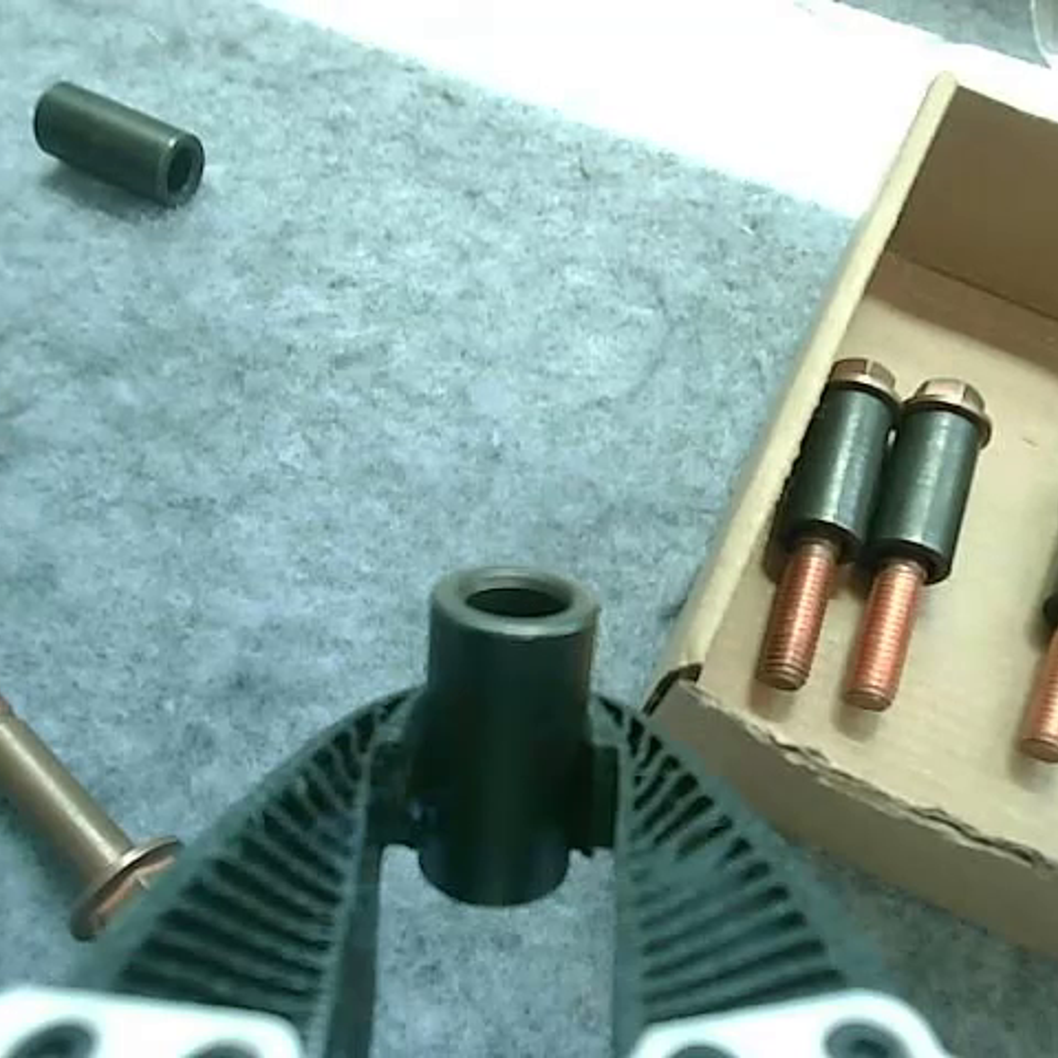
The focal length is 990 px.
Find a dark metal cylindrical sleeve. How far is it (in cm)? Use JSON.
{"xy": [95, 133], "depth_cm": 22.9}
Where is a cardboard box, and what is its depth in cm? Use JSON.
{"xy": [1030, 263], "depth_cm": 24.1}
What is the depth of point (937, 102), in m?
0.21
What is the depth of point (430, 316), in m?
0.23
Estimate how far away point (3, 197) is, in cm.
23.5
